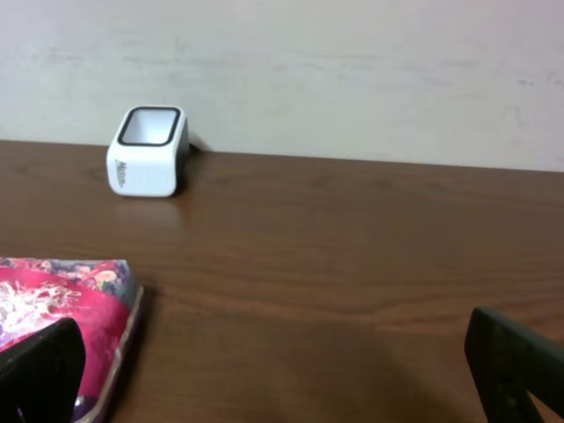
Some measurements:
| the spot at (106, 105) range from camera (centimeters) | 60.3 |
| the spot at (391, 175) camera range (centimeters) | 56.6 |
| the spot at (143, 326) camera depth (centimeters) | 30.9 |
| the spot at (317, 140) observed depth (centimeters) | 60.6 |
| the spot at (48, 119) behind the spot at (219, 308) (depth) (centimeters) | 29.5 |
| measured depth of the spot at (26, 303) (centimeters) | 23.8 |
